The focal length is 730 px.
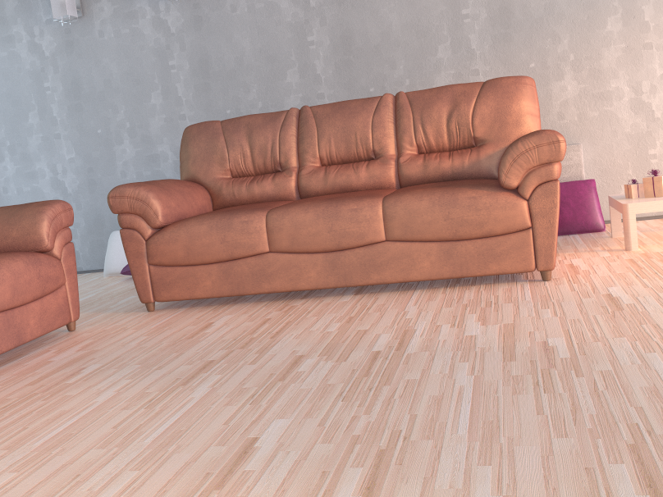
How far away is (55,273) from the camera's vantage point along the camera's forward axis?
3242 mm

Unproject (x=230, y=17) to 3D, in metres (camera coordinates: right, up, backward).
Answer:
(-0.72, 1.63, -5.09)

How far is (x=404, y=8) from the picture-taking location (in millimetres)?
4822

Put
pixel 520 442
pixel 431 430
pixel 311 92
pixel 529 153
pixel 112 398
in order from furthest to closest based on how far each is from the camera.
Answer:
pixel 311 92
pixel 529 153
pixel 112 398
pixel 431 430
pixel 520 442

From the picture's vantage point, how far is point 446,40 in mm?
4789

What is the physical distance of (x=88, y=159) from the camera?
217 inches

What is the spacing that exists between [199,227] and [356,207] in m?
0.77

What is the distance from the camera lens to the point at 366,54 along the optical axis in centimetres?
492

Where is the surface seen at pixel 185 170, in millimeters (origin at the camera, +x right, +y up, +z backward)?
(-856, 456, -4250)

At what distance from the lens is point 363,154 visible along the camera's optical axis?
3.98m

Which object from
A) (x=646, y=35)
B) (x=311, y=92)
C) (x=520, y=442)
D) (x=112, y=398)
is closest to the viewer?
(x=520, y=442)

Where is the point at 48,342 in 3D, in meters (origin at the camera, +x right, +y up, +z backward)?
(-1.27, -0.42, -3.24)

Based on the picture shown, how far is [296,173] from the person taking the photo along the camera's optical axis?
4.04 m

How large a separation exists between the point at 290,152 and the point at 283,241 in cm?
83

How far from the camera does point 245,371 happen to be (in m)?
2.38

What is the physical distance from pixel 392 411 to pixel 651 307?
1.20 meters

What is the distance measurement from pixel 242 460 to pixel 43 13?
15.7 ft

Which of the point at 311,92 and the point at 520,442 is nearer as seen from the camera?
the point at 520,442

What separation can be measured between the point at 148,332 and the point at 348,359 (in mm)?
1175

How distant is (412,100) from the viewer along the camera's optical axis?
3.97m

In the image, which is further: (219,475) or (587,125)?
(587,125)

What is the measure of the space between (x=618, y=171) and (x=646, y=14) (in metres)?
0.98

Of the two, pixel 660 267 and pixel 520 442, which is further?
pixel 660 267
